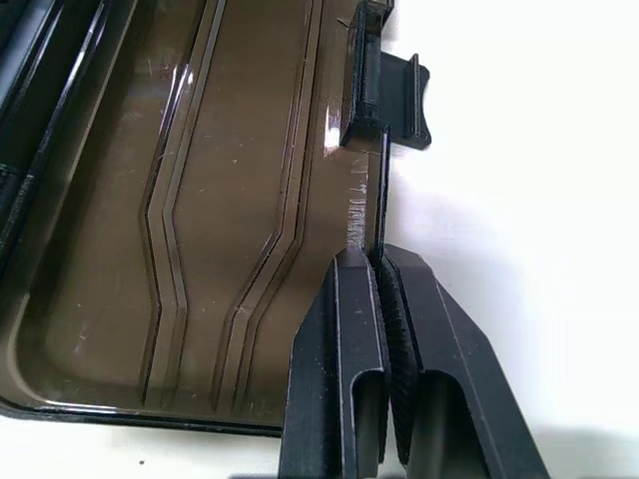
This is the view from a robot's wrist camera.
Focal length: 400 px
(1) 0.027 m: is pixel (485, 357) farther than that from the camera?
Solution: Yes.
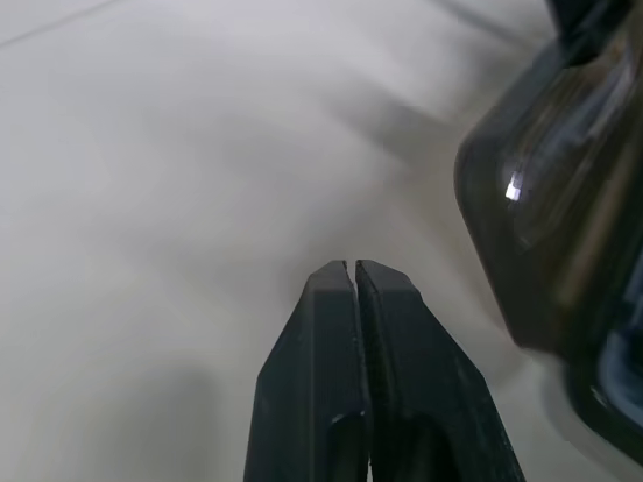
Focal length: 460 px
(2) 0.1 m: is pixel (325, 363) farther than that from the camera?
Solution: No.
